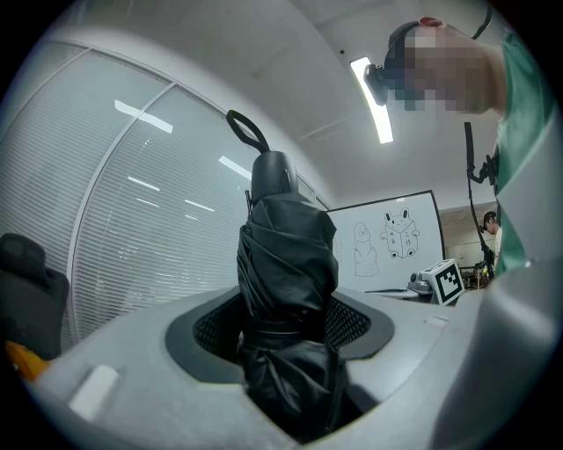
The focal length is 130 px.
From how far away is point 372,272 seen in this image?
0.836m

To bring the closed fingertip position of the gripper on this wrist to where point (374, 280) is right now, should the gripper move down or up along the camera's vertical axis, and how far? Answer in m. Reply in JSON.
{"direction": "down", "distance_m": 0.362}

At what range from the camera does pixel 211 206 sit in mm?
869

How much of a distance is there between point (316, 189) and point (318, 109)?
1.339m

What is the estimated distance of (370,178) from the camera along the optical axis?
2667mm

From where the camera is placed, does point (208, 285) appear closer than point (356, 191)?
Yes

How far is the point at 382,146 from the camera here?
191.8 cm

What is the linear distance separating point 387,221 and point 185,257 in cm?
142.7

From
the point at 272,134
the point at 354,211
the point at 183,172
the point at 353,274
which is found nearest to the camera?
the point at 183,172

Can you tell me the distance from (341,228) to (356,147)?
6.634ft

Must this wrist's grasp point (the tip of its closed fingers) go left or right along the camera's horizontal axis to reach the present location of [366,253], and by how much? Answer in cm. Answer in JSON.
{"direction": "right", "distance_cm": 64.4}

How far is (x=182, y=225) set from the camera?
709 mm

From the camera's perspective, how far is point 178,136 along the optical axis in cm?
68.6

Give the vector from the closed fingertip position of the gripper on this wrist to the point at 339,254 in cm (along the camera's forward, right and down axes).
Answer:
(94.8, 48.0, 20.6)

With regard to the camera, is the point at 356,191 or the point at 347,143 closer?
the point at 347,143

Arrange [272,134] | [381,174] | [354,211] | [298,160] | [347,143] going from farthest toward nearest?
[381,174] → [347,143] → [298,160] → [272,134] → [354,211]

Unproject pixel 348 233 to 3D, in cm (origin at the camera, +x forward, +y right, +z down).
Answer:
(104.9, 56.8, 8.0)

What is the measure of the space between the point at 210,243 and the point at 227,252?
0.146m

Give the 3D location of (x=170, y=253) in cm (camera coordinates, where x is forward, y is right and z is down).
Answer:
(63.5, -65.1, 17.4)

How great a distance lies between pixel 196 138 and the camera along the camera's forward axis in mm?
791

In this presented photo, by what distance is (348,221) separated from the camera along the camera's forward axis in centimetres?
107.4

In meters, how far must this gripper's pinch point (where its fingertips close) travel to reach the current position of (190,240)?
0.857

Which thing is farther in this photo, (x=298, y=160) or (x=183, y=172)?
(x=298, y=160)

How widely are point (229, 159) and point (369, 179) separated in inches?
120.13

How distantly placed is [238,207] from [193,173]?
0.428 m

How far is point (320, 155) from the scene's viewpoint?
2494 millimetres

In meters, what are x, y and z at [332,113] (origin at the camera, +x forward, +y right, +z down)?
(1.693, 0.827, -1.776)
